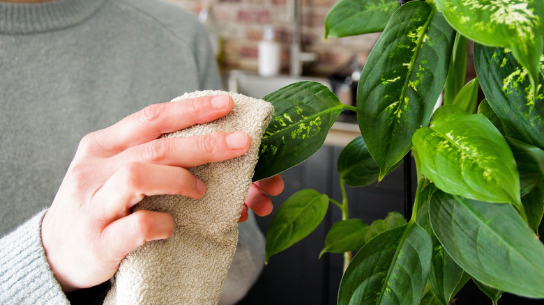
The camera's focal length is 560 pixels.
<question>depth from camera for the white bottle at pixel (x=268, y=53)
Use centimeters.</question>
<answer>177.4</answer>
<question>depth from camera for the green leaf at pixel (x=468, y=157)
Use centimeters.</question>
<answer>40.2</answer>
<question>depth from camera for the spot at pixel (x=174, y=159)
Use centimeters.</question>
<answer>46.0</answer>
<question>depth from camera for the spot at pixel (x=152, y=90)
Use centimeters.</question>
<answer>92.5</answer>
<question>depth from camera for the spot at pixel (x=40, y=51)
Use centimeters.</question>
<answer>81.1</answer>
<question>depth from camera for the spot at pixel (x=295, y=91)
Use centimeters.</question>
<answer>50.5</answer>
